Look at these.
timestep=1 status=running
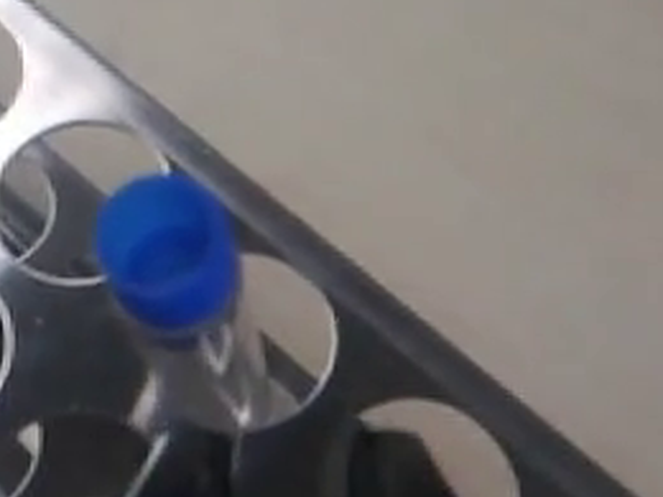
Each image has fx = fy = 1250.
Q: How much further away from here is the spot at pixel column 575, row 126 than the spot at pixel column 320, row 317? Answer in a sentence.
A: The depth of the spot at pixel column 575, row 126 exceeds that of the spot at pixel column 320, row 317 by 12.0 centimetres.
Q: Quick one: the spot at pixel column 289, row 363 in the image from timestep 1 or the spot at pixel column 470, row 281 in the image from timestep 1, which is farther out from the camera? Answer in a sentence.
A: Looking at the spot at pixel column 470, row 281 in the image from timestep 1 and the spot at pixel column 289, row 363 in the image from timestep 1, the one further back is the spot at pixel column 470, row 281 in the image from timestep 1.
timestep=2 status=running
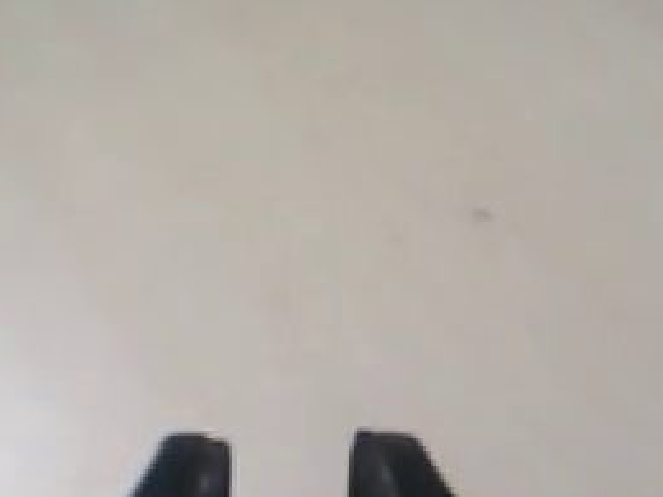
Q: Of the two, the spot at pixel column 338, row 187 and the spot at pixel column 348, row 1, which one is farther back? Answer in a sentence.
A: Of the spot at pixel column 338, row 187 and the spot at pixel column 348, row 1, the one farther from the camera is the spot at pixel column 348, row 1.
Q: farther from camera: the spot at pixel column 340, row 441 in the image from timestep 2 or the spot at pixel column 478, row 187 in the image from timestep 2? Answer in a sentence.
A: In terms of distance to the camera, between the spot at pixel column 340, row 441 in the image from timestep 2 and the spot at pixel column 478, row 187 in the image from timestep 2 the larger belongs to the spot at pixel column 478, row 187 in the image from timestep 2.
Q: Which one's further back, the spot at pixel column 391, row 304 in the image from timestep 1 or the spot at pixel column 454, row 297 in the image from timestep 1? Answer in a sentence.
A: Checking the spot at pixel column 391, row 304 in the image from timestep 1 against the spot at pixel column 454, row 297 in the image from timestep 1, the farther from the camera turns out to be the spot at pixel column 454, row 297 in the image from timestep 1.
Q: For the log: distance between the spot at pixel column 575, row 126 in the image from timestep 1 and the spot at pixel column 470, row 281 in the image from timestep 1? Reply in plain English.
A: Straight-line distance, the spot at pixel column 575, row 126 in the image from timestep 1 to the spot at pixel column 470, row 281 in the image from timestep 1: 4.5 centimetres.
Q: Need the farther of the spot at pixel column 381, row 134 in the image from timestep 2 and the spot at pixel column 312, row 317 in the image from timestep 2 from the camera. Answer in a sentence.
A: Between the spot at pixel column 381, row 134 in the image from timestep 2 and the spot at pixel column 312, row 317 in the image from timestep 2, the object deeper in the scene is the spot at pixel column 381, row 134 in the image from timestep 2.
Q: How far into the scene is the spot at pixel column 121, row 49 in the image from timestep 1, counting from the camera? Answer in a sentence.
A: Seen from the camera, the spot at pixel column 121, row 49 in the image from timestep 1 lies at a depth of 27.1 centimetres.
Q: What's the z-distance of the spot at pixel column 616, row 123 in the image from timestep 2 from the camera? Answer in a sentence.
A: The depth of the spot at pixel column 616, row 123 in the image from timestep 2 is 50.8 centimetres.
